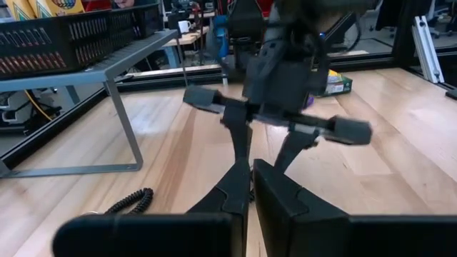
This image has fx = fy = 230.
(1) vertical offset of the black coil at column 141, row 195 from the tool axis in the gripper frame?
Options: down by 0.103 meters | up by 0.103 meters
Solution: down by 0.103 meters
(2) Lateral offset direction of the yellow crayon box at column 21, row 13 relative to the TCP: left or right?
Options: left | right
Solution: left
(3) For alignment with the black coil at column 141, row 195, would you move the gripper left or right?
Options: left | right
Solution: left
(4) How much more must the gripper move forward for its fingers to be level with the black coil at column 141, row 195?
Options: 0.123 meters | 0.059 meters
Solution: 0.123 meters
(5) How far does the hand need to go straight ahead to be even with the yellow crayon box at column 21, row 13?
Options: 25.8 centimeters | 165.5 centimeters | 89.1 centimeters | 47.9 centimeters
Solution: 25.8 centimeters
